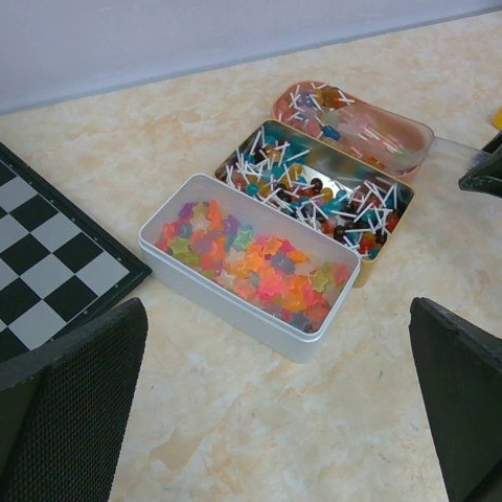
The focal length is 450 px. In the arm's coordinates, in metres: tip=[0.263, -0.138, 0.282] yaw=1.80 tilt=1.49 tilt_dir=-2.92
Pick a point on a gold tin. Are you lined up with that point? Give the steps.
Gold tin: at (331, 166)
Where the gripper would land if lowered straight down: (258, 466)
Gap right in the image ≈ 0.074 m
Gap up in the image ≈ 0.308 m
Image right, in the arm's axes = (cos(yaw), sin(yaw)) = (cos(1.80), sin(1.80)) = (-0.227, 0.974)
Image up, in the arm's axes = (-sin(yaw), cos(yaw)) = (-0.974, -0.227)
Move = gap right × image right + gap up × image up = 0.074 × (-0.227, 0.974) + 0.308 × (-0.974, -0.227) = (-0.317, 0.002) m
Target = tip + move = (0.263, -0.138) + (-0.317, 0.002) = (-0.054, -0.136) m
Length of the move = √((-0.317)² + 0.002²) = 0.317 m
Lined up (within 0.02 m)? 0.317 ≥ 0.02, so no
